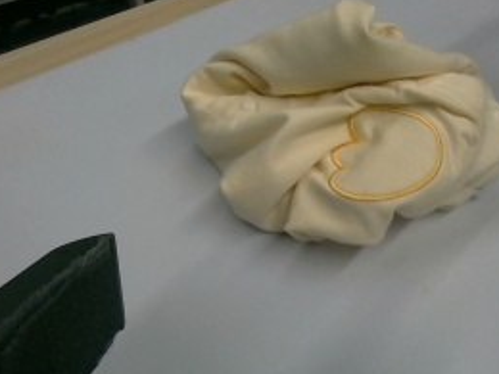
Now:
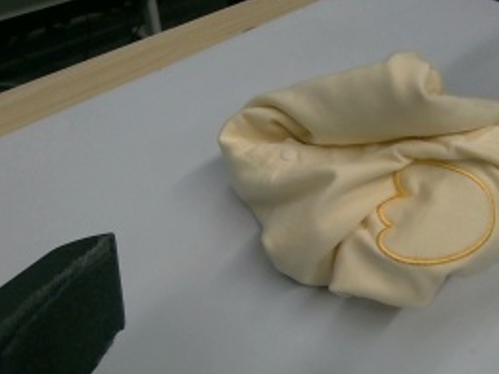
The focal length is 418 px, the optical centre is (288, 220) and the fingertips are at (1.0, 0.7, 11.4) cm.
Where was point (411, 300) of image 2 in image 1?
[363, 237]
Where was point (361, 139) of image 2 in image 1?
[316, 86]
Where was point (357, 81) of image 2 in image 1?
[308, 27]
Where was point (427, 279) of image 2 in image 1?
[376, 214]
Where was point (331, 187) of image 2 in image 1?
[284, 129]
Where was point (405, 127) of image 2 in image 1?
[355, 71]
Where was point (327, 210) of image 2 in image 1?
[281, 151]
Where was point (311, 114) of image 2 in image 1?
[267, 63]
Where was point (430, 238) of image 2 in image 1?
[379, 176]
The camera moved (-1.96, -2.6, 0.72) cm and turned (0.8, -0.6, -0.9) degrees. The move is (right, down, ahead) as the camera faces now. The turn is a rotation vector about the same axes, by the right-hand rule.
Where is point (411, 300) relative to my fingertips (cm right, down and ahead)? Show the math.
Same point in image 1: (363, 237)
Lens distortion: small
With the camera's turn undone = (363, 237) rotated by (-0.8, 0.6, 0.9) degrees = (367, 244)
Parallax in y = 244 - 300 = -56 px
Pixels from centre = 244 - 220 = 24 px
Depth = (focal length · move down - pixels from centre · move ahead) / parallax = (418 · (-2.6) - 24 · 0.72) / (-56) = (-1086.8 - 17.28) / (-56) = -1104.08 / (-56) = 19.7 cm
Right of the camera = (x - centre x) · depth / focal length = (411 - 288) · 19.7 / 418 = 5.8 cm
Down from the camera = (y - centre y) · depth / focal length = (300 - 220) · 19.7 / 418 = 3.8 cm
Offset = (right, down, depth) - fingertips = (5.8, 3.8, 19.7) - (1.0, 0.7, 11.4) = (4.8, 3.1, 8.3) cm
Is that point where the fingertips would close? no
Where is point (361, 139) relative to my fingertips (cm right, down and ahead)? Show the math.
Same point in image 1: (316, 86)
Lens distortion: small
With the camera's turn undone = (316, 86) rotated by (-0.8, 0.6, 0.9) degrees = (322, 93)
Parallax in y = 93 - 139 = -46 px
Pixels from centre = 93 - 220 = -127 px
Depth = (focal length · move down - pixels from centre · move ahead) / parallax = (418 · (-2.6) - (-127) · 0.72) / (-46) = (-1086.8 - (-91.44)) / (-46) = -995.36 / (-46) = 21.6 cm
Right of the camera = (x - centre x) · depth / focal length = (361 - 288) · 21.6 / 418 = 3.8 cm
Down from the camera = (y - centre y) · depth / focal length = (139 - 220) · 21.6 / 418 = -4.2 cm
Offset = (right, down, depth) - fingertips = (3.8, -4.2, 21.6) - (1.0, 0.7, 11.4) = (2.8, -4.9, 10.2) cm
Is that point where the fingertips would close? no
